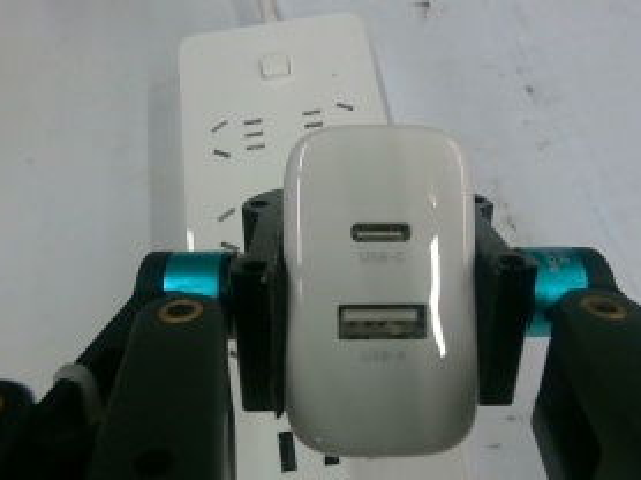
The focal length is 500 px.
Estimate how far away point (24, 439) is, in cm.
5.5
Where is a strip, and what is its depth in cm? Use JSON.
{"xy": [238, 86], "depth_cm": 21.7}
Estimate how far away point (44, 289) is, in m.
0.220
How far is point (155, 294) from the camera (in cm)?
9.2
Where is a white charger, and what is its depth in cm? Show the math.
Position in the image: (379, 294)
Opposite edges: (380, 125), (380, 455)
Span in the image = 455 − 125 = 330 px
Actual span ≈ 6.3 cm
Distance from the camera = focal length × actual span ÷ span in the image = 500 × 6.3 ÷ 330 = 9.5 cm
